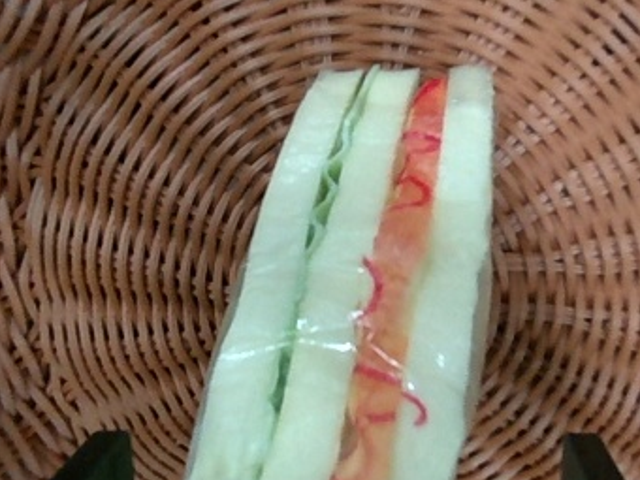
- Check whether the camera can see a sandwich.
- Yep
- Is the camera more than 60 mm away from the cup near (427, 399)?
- Can't see any cup
